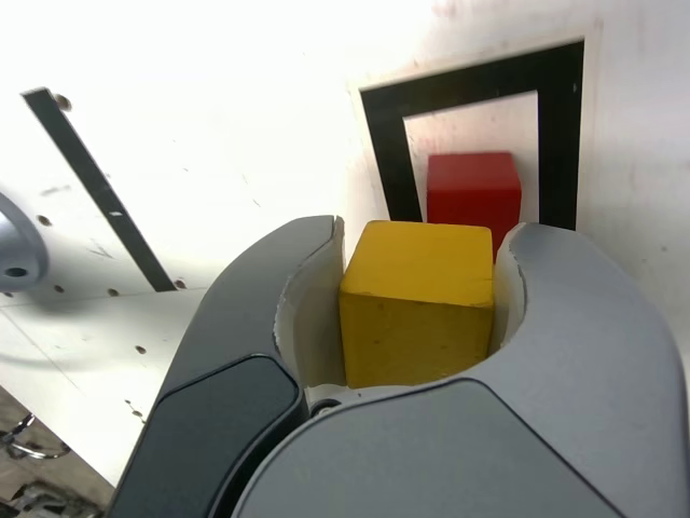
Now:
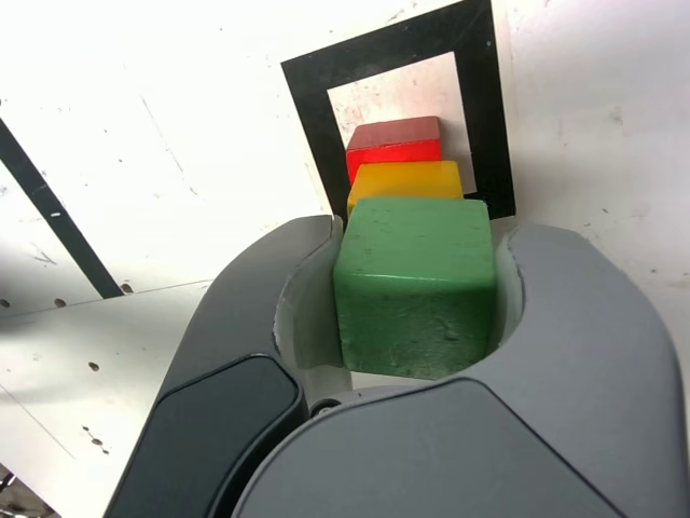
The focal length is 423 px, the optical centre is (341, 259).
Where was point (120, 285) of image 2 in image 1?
[173, 281]
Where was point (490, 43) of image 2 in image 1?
[576, 87]
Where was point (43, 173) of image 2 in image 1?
[108, 175]
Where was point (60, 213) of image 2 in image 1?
[121, 212]
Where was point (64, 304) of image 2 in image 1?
[116, 294]
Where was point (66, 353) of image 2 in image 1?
[114, 336]
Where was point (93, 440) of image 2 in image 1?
[133, 412]
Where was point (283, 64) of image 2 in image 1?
[362, 91]
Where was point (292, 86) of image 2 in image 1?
[368, 113]
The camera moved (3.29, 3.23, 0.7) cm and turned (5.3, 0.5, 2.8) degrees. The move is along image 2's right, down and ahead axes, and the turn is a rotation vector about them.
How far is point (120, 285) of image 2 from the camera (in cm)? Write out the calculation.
Same point in image 1: (173, 281)
Lens distortion: small
Corrected for the turn = (173, 281) rotated by (-5.3, -0.5, -2.8) degrees = (169, 329)
Parallax in x = 169 - 120 = 49 px
Pixels from centre = 169 - 341 = -172 px
Depth = (focal length * move right - pixels from centre * move ahead) / parallax = (423 * 3.29 - (-172) * 0.7) / 49 = (1391.67 - (-120.4)) / 49 = 1512.07 / 49 = 30.9 cm
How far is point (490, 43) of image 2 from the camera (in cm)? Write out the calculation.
Same point in image 1: (576, 87)
Lens distortion: small
Corrected for the turn = (576, 87) rotated by (-5.3, -0.5, -2.8) degrees = (556, 121)
Parallax in y = 121 - 43 = 78 px
Pixels from centre = 121 - 259 = -138 px
Depth = (focal length * move down - pixels from centre * move ahead) / parallax = (423 * 3.23 - (-138) * 0.7) / 78 = (1366.29 - (-96.6)) / 78 = 1462.89 / 78 = 18.8 cm
